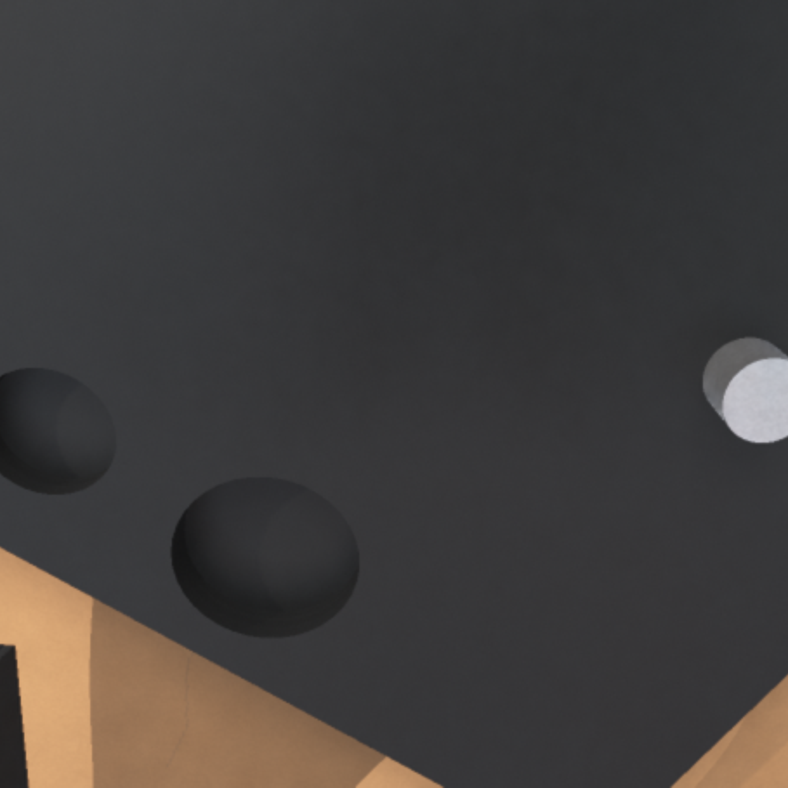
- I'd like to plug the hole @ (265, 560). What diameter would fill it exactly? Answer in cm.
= 3.6
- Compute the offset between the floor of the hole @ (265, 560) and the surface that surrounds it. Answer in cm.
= 0.8
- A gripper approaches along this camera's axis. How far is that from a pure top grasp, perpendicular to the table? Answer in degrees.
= 22
